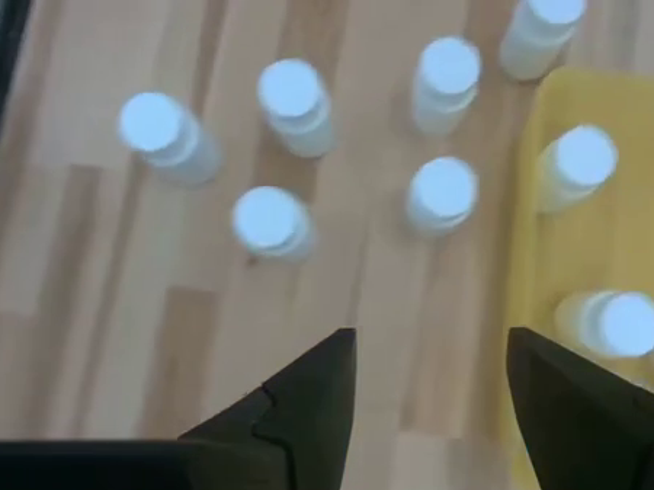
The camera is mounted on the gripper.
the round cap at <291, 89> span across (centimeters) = 4
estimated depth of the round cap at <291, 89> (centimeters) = 27
